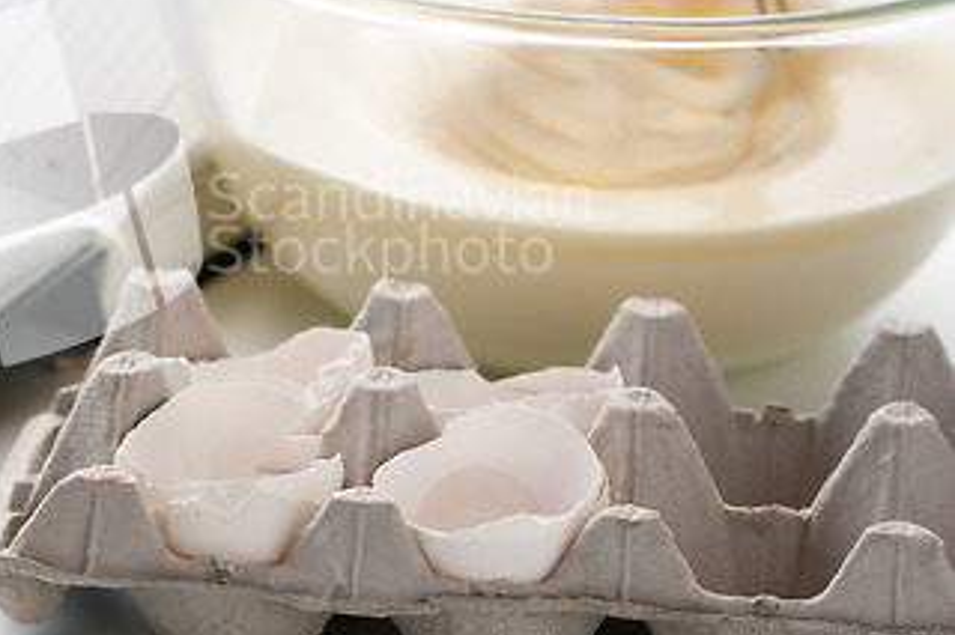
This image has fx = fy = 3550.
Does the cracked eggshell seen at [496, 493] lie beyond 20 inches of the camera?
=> yes
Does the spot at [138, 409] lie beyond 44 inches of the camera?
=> no
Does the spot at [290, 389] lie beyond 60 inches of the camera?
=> no
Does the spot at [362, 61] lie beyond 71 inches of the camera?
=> no
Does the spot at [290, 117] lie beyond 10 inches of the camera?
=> yes
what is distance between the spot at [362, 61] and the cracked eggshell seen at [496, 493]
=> 12.9 centimeters
